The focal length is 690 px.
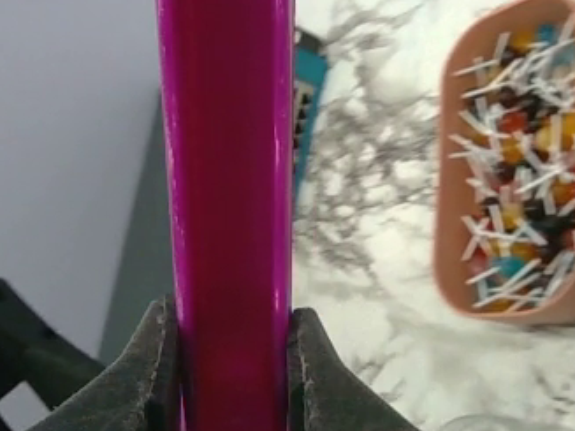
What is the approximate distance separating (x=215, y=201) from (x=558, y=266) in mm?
297

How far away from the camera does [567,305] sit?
351mm

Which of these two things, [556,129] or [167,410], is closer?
[167,410]

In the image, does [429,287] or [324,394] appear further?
[429,287]

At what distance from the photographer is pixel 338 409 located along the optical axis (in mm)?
89

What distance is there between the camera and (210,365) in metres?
0.125

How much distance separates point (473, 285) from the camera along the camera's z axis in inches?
16.41

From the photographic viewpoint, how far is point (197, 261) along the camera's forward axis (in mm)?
121

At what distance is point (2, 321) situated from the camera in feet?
1.034

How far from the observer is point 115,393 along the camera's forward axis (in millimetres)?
95

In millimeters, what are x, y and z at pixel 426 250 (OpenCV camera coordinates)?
(98, 25, 488)

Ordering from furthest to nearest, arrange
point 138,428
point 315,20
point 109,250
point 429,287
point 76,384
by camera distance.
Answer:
point 109,250
point 315,20
point 429,287
point 76,384
point 138,428

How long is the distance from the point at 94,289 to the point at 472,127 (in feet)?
1.805

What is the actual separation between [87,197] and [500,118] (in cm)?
55.5

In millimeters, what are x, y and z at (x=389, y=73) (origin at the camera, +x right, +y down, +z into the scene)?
(83, -116, 568)

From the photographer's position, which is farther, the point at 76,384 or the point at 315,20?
the point at 315,20

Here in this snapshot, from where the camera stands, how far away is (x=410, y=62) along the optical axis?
550mm

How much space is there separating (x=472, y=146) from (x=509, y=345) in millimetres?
125

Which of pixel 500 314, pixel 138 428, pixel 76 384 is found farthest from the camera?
pixel 500 314

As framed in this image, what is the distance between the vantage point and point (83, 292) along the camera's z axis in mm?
833

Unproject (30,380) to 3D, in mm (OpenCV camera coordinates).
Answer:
(-118, 76, 313)

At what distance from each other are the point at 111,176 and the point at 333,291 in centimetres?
39.6

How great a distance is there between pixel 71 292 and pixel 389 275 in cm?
46.1
